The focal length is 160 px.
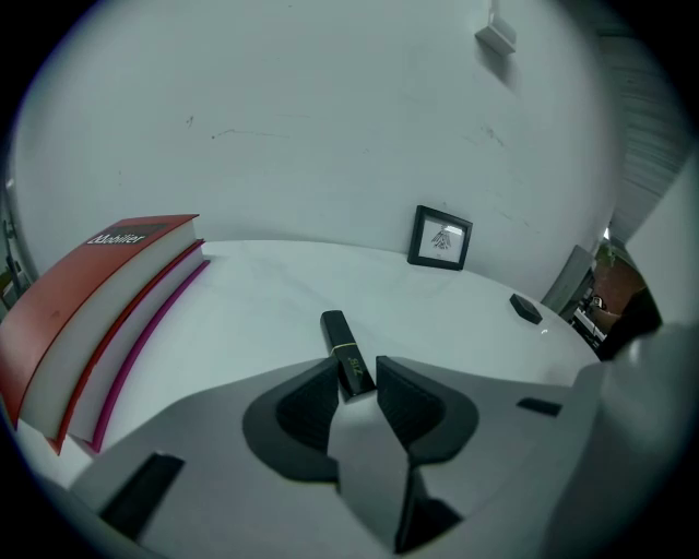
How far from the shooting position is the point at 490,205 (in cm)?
30.8

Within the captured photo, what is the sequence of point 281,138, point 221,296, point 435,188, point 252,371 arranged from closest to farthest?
point 252,371 → point 221,296 → point 281,138 → point 435,188

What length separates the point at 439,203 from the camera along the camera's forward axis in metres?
0.299

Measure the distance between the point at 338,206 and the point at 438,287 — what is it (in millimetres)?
229

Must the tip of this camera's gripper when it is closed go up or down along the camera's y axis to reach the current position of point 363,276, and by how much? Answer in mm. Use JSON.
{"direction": "up", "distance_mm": 57}

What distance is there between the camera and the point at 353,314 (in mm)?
178

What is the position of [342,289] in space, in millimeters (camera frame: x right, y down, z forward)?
(-12, 13, 210)

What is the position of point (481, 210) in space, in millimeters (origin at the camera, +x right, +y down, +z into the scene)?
(304, -164, 313)

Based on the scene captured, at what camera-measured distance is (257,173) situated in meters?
0.229

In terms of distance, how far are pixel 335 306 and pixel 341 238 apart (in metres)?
0.176

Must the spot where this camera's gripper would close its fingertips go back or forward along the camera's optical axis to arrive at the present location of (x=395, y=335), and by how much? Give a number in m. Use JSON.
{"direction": "forward", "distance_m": 0.054}

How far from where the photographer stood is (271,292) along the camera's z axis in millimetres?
179

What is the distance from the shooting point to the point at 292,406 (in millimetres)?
58

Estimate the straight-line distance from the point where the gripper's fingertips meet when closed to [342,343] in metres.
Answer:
0.022

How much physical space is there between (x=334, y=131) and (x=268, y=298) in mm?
270

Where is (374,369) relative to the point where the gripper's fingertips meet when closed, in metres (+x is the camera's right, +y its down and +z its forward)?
(0.011, 0.023, 0.019)

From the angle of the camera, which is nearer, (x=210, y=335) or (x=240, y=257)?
(x=210, y=335)

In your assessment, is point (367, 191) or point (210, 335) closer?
point (210, 335)

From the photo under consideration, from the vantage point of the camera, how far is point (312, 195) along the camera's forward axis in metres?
0.267

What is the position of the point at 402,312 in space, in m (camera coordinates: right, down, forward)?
(0.062, 0.041, 0.196)

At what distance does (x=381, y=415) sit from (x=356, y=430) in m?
0.022

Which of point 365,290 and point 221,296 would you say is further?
point 365,290

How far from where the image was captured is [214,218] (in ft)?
0.836

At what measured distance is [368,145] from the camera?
0.230m

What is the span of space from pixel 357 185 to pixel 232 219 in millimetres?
244

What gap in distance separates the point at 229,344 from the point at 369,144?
1.085 feet

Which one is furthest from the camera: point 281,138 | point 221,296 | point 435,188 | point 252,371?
point 435,188
